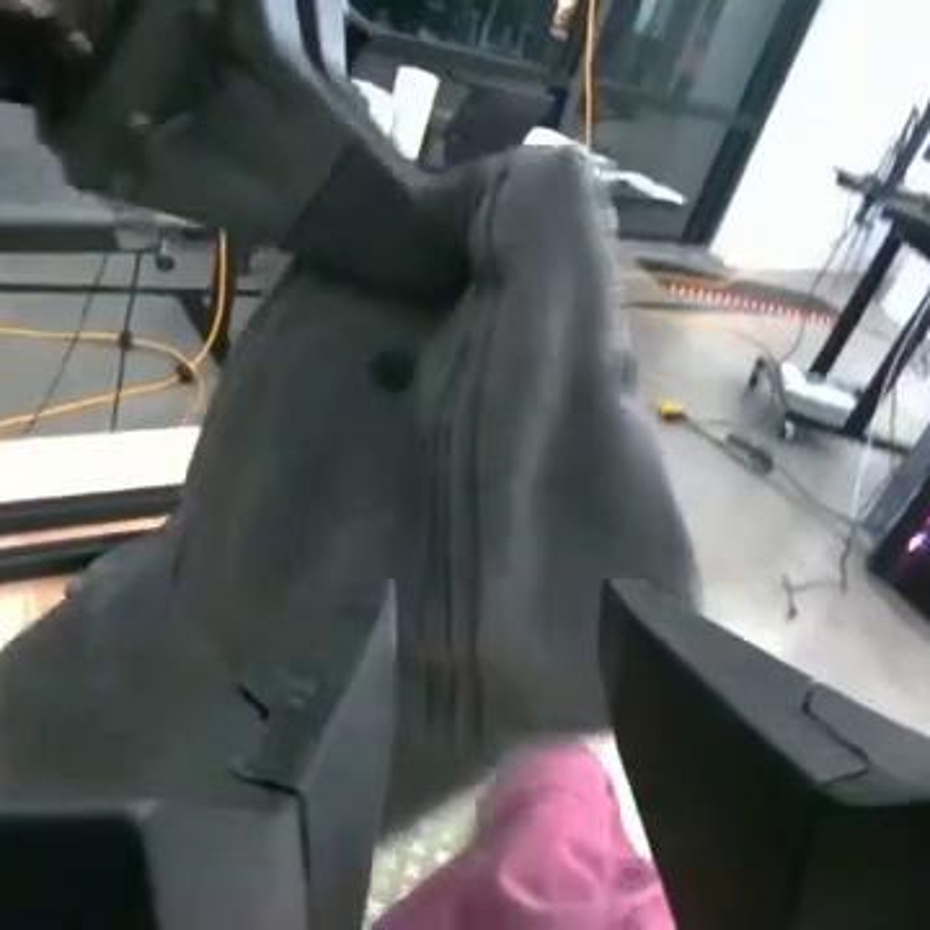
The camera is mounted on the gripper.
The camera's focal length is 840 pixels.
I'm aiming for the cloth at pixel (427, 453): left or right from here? left
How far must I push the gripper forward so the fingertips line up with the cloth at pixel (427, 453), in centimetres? roughly 5.7 centimetres
